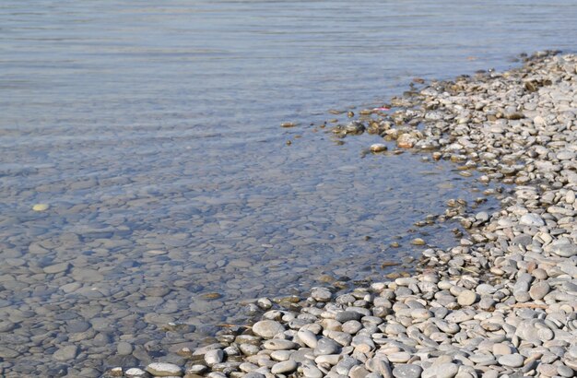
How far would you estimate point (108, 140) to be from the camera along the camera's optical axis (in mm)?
13469

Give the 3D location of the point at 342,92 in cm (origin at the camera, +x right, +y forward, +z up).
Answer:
(113, 1730, 201)

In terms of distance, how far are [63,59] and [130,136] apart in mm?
7891

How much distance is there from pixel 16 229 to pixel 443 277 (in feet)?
16.3

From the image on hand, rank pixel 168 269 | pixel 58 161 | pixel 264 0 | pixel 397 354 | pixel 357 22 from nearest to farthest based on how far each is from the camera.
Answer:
pixel 397 354 → pixel 168 269 → pixel 58 161 → pixel 357 22 → pixel 264 0

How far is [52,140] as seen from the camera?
43.9 feet

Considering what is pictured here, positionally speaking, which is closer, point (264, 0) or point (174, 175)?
point (174, 175)

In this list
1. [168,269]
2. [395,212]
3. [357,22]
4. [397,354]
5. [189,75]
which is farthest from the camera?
[357,22]

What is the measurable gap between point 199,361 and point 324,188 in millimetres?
4836

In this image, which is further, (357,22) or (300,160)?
(357,22)

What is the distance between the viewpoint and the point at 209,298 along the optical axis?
26.6 ft

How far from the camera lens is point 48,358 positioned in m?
6.98

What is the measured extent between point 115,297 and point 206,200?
2.92 metres

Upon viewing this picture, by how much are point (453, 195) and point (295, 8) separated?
23861 millimetres

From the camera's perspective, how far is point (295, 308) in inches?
309

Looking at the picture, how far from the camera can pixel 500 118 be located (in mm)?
14219

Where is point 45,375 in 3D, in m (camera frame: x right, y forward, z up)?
(-1.97, 6.72, -1.52)

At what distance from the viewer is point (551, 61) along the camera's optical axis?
67.3 feet

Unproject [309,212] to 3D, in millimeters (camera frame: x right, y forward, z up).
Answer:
(261, 10414, -296)

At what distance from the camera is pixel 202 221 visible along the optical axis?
1007 centimetres

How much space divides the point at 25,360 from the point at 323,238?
12.7ft

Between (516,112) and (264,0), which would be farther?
(264,0)

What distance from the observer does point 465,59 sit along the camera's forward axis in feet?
71.8
